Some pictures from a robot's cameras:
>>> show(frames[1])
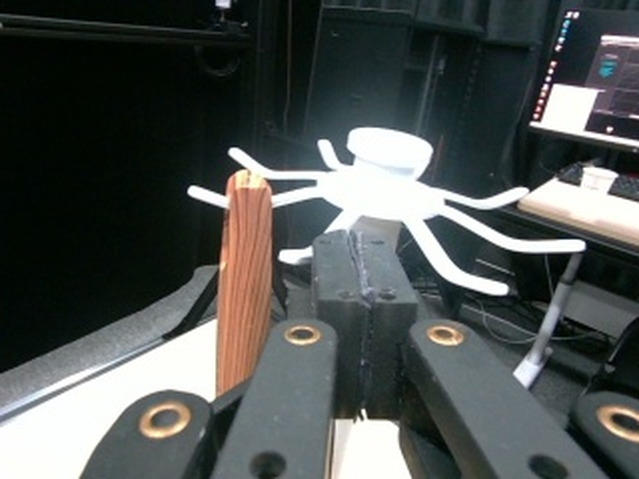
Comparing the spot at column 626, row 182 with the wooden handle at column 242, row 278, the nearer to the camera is the wooden handle at column 242, row 278.
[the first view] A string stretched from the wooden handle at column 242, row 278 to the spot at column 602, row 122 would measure 5.0 ft.
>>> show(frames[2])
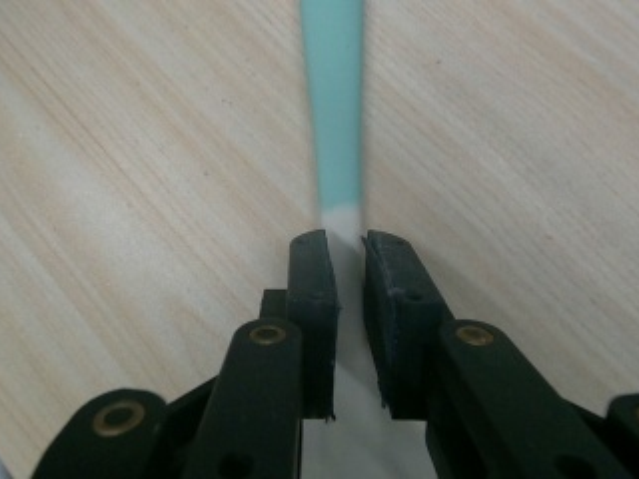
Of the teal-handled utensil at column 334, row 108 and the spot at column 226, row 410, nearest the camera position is the spot at column 226, row 410.
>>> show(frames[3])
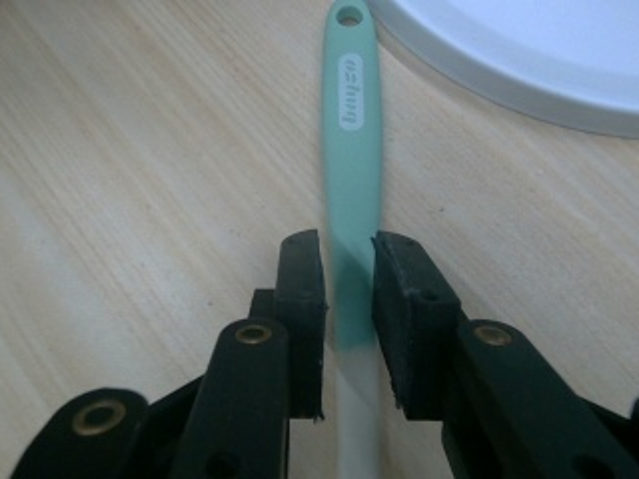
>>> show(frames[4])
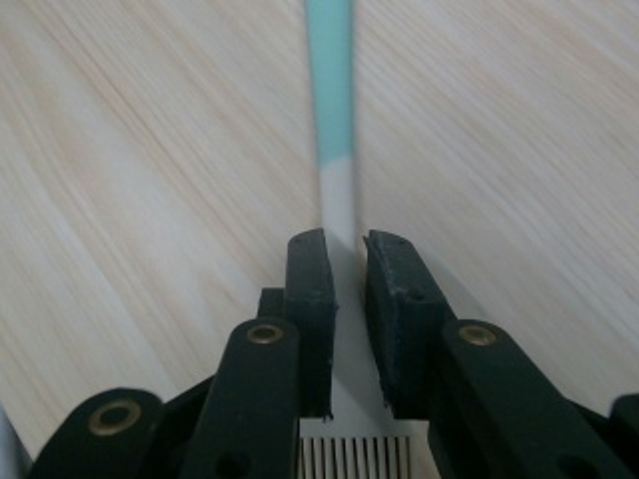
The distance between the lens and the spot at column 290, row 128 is 0.4 ft.
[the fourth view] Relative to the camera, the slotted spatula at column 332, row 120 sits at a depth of 0.4 ft.
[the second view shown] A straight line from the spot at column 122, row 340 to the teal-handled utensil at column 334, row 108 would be 0.3 ft long.
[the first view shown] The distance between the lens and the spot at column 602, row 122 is 4.4 ft.
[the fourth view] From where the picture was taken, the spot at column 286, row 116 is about 0.4 ft away.
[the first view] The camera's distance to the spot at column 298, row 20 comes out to 4.8 ft.
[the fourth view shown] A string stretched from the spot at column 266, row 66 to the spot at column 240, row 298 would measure 0.2 ft.
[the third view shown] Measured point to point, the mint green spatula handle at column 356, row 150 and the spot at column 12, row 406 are 0.4 ft apart.
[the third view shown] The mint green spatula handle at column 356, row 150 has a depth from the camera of 0.4 ft.
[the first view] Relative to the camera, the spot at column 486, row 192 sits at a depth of 5.5 ft.
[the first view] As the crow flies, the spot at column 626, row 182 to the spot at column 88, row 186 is 5.2 ft.
